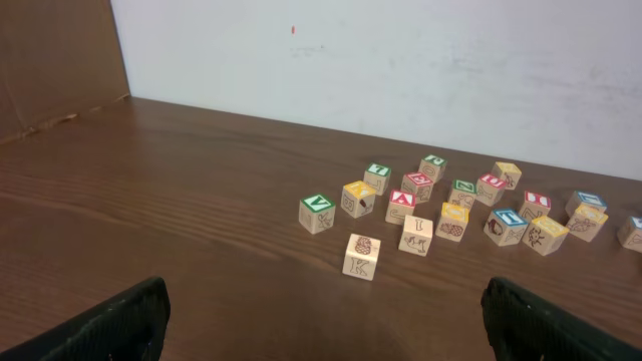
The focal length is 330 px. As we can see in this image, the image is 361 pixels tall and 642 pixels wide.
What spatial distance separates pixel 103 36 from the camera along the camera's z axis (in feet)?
1.964

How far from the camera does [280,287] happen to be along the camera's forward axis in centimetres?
30.2

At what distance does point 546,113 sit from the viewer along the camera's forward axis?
539 mm

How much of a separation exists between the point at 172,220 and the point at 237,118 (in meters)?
0.316

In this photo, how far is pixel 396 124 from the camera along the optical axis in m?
0.603

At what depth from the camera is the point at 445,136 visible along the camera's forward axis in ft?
1.953

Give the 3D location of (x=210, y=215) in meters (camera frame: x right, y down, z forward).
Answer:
(-0.133, 0.040, 0.381)

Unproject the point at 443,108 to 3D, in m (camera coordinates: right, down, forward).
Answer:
(0.211, -0.126, 0.571)

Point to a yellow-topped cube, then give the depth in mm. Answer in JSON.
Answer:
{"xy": [358, 197], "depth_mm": 386}

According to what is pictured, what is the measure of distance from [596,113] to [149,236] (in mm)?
674

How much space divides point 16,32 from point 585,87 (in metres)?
0.858

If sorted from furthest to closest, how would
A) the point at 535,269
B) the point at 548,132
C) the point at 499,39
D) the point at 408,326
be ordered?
the point at 548,132 > the point at 499,39 > the point at 535,269 > the point at 408,326

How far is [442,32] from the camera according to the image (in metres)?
0.512

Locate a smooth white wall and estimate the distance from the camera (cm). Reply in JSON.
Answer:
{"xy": [402, 60], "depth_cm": 54.5}

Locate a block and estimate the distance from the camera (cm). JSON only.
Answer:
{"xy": [402, 205], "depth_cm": 38.4}

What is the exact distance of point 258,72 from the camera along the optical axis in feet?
1.994

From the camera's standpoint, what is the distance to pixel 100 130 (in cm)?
54.1

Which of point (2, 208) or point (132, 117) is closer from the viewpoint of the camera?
point (2, 208)

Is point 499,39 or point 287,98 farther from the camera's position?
point 287,98

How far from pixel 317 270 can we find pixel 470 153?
0.408 meters
